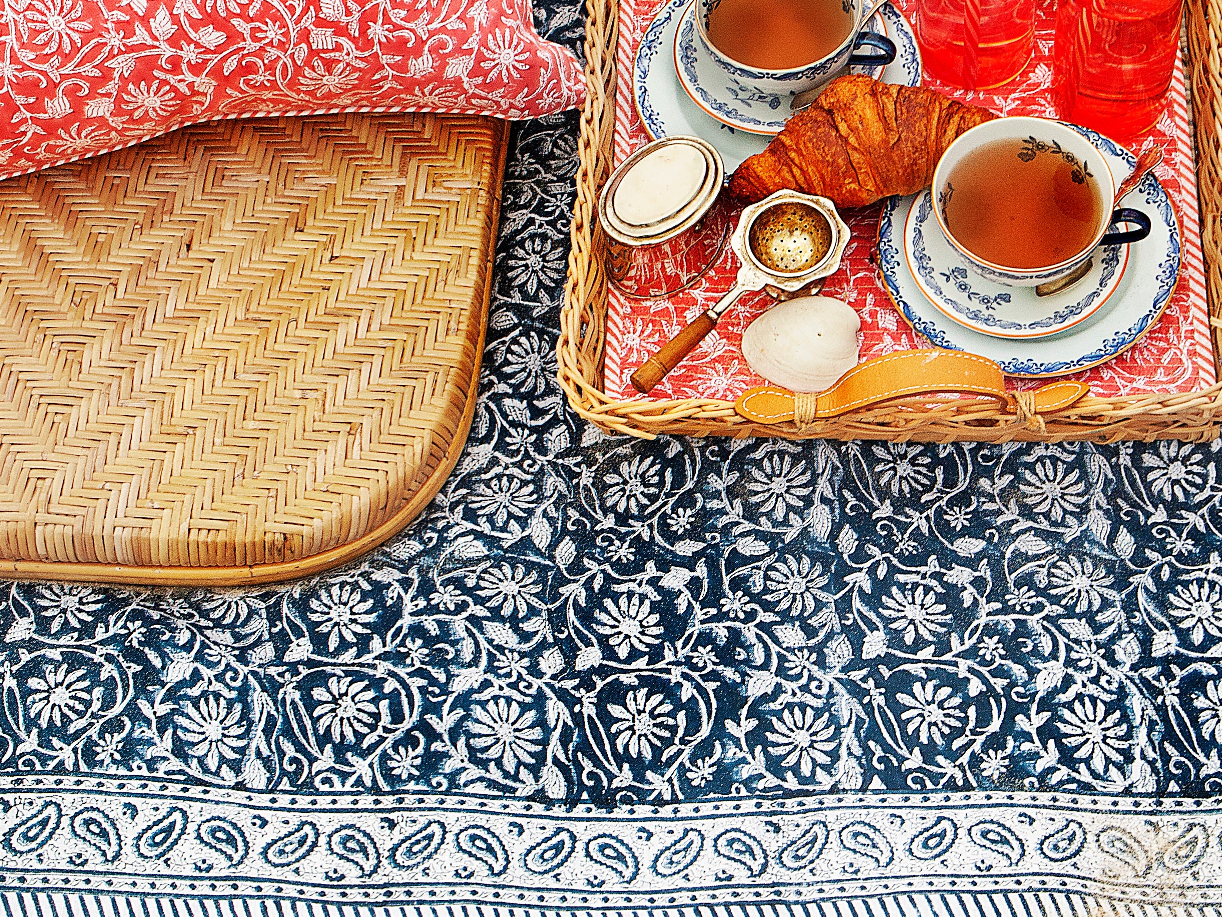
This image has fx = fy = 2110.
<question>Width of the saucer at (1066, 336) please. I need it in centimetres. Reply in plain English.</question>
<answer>The true width of the saucer at (1066, 336) is 16 centimeters.</answer>
